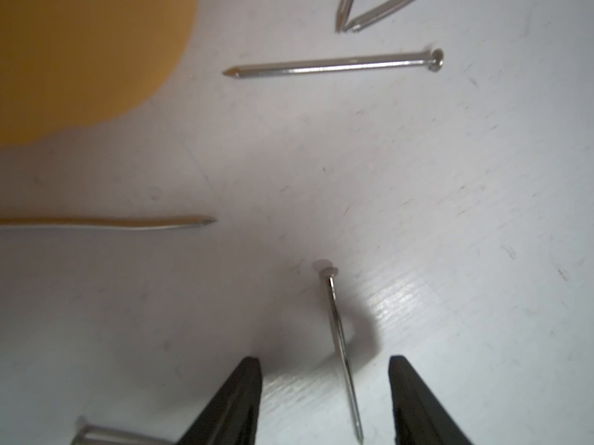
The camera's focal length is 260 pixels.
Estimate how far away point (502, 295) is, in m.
0.111
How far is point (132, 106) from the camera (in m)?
0.078
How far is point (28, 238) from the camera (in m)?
0.077
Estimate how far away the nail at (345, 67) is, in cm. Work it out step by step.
Physical size ≈ 7.3 cm
Edges: (234, 77), (443, 59)
Apparent size = √((443 − 234)² + (77 − 59)²) = 210 px
Distance from the camera = focal length × physical size / apparent size = 260 × 7.3 / 210 = 9.0 cm
